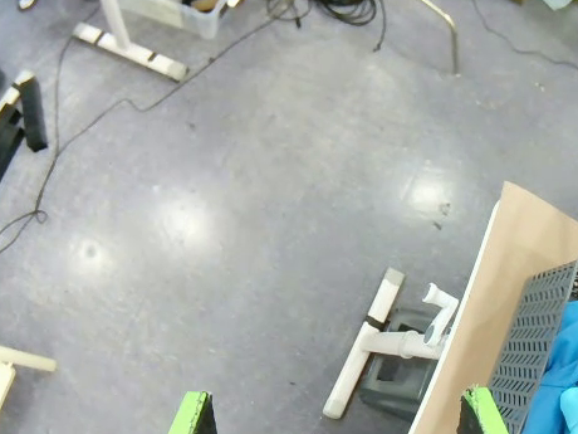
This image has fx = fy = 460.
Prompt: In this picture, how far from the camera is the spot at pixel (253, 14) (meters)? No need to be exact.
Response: about 1.6 m

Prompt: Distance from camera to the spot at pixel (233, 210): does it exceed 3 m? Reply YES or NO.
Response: NO

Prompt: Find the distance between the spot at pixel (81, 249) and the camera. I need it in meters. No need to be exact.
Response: about 1.4 m

